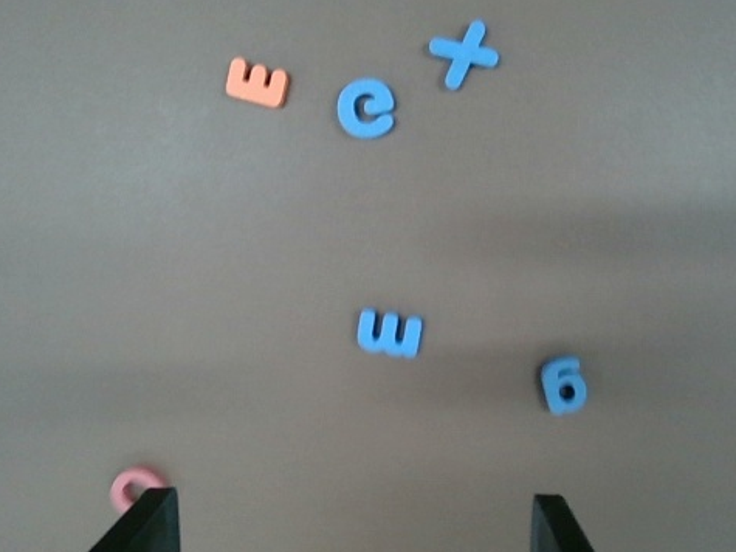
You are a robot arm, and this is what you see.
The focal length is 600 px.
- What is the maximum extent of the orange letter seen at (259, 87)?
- 3.2 cm
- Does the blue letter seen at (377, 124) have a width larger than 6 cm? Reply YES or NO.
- NO
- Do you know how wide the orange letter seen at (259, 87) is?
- 2.0 cm
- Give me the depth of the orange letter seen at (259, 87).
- 33.2 cm
